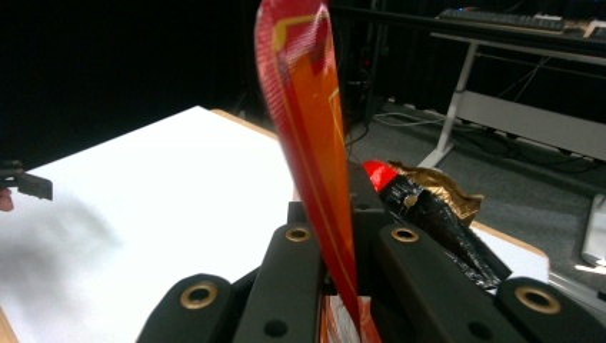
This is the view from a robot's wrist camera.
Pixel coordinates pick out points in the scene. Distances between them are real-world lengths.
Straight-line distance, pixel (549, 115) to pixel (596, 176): 0.60 m.
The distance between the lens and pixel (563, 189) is 1.57 m.
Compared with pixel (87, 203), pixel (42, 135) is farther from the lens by 0.54 m.
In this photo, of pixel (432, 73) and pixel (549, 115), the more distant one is pixel (432, 73).
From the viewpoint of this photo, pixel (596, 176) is 1.66 m away.
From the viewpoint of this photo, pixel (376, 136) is 1.98 m away.
